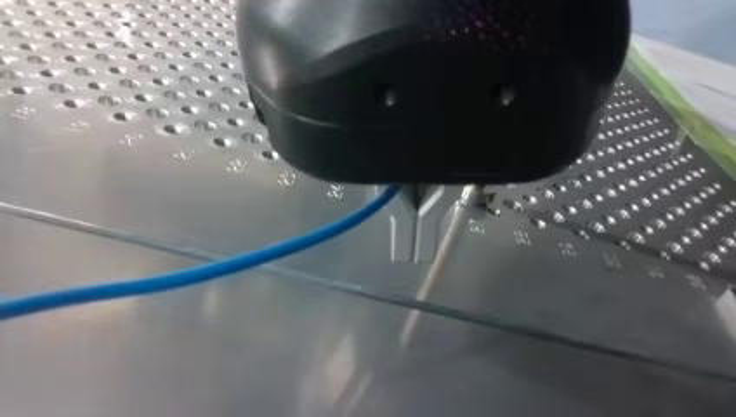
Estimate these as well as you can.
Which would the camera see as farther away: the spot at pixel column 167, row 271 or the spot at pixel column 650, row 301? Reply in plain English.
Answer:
Of the spot at pixel column 167, row 271 and the spot at pixel column 650, row 301, the camera is farther from the spot at pixel column 650, row 301.
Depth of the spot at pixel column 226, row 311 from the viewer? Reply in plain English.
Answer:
The spot at pixel column 226, row 311 lies at roughly 0.146 meters from the camera.
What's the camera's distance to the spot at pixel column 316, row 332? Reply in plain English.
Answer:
The z-distance from the camera to the spot at pixel column 316, row 332 is 0.149 meters.
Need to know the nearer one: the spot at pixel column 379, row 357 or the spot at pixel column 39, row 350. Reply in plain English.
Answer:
Of the spot at pixel column 379, row 357 and the spot at pixel column 39, row 350, the camera is closer to the spot at pixel column 39, row 350.
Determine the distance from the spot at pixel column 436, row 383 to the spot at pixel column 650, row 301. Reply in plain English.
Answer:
The direct distance between the spot at pixel column 436, row 383 and the spot at pixel column 650, row 301 works out to 0.110 meters.
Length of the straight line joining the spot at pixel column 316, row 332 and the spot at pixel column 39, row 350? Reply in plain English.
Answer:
The spot at pixel column 316, row 332 and the spot at pixel column 39, row 350 are 0.067 meters apart.
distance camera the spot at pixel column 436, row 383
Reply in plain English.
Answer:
The spot at pixel column 436, row 383 lies at roughly 0.146 meters from the camera.
